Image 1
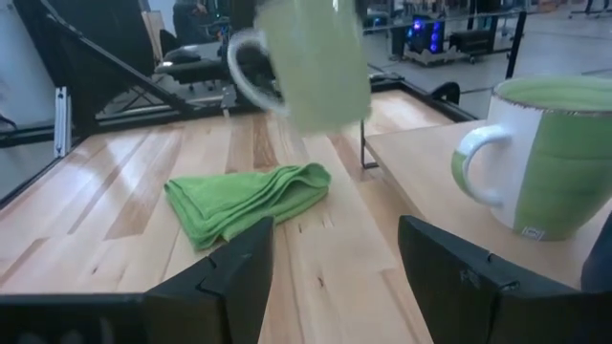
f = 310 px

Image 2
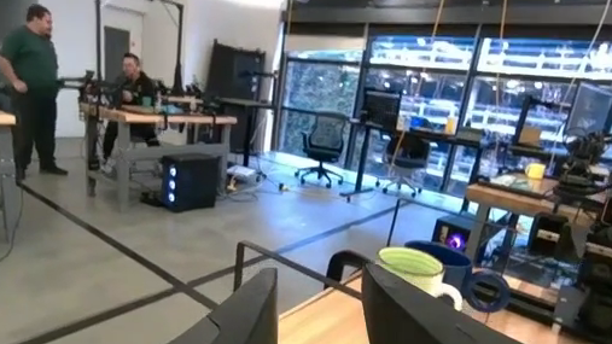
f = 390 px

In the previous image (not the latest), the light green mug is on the right.
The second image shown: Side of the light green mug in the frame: right.
